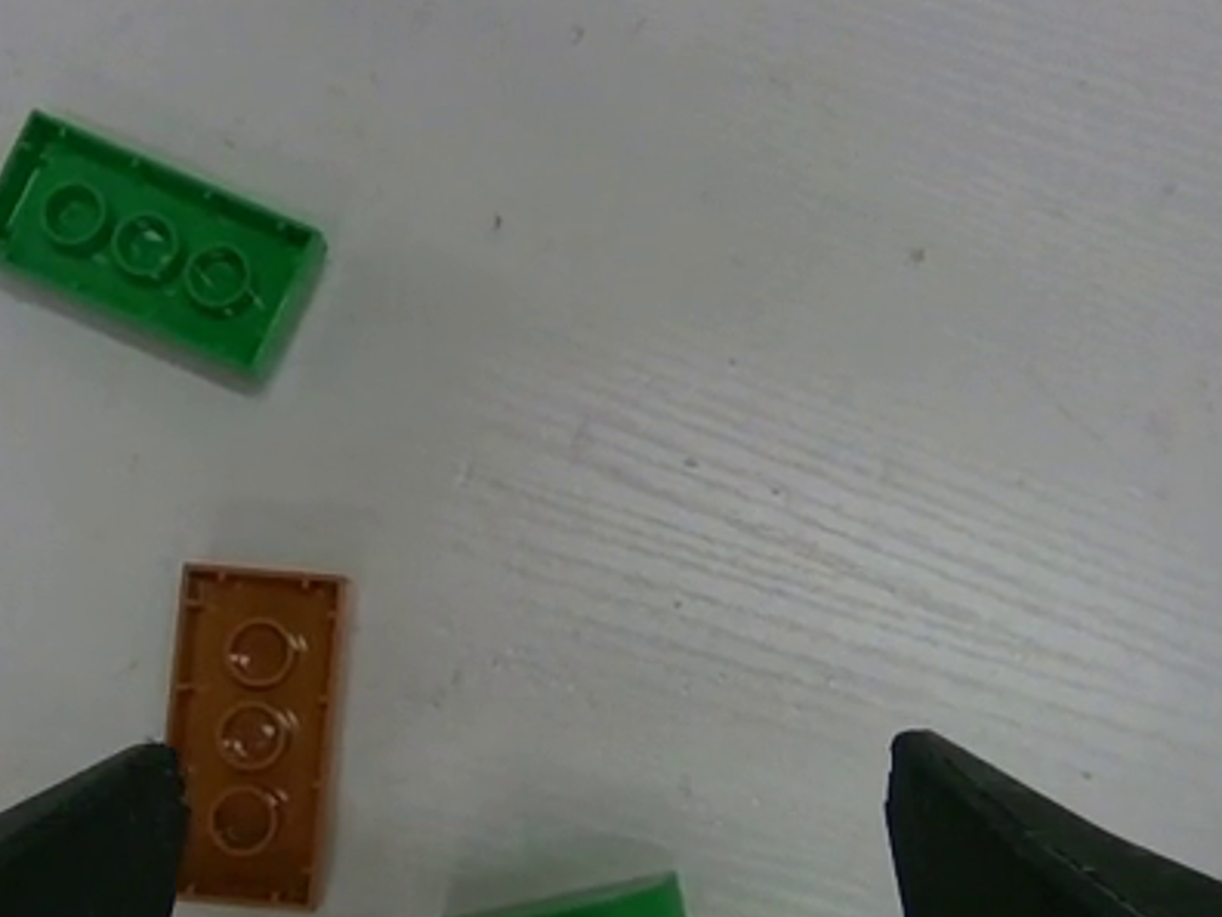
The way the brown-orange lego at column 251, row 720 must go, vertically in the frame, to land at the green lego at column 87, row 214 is up.
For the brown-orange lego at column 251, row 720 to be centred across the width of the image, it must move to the right.
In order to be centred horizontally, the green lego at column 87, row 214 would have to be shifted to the right.
